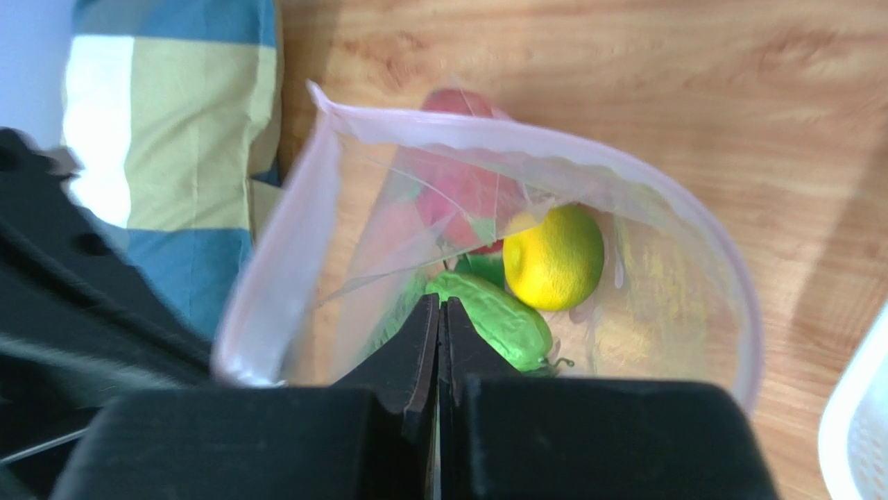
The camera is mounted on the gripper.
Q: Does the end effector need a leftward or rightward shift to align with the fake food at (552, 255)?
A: Right, as far as I can tell.
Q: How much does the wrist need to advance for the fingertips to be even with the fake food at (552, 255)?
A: 3.7 in forward.
